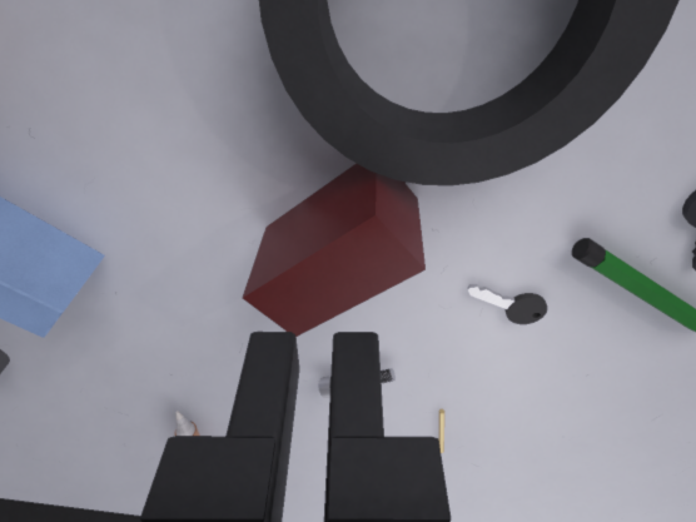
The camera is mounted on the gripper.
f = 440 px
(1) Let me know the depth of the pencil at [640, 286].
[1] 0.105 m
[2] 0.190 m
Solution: 2
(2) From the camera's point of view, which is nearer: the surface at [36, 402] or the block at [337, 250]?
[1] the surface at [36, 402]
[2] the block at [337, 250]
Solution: 2
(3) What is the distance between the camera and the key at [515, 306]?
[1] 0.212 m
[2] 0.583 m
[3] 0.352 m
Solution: 1
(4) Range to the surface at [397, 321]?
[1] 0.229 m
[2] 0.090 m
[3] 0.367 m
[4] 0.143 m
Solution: 1
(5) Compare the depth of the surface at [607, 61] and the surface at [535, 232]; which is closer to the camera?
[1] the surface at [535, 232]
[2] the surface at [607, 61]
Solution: 2
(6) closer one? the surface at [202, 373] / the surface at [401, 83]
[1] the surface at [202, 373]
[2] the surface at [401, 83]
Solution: 2
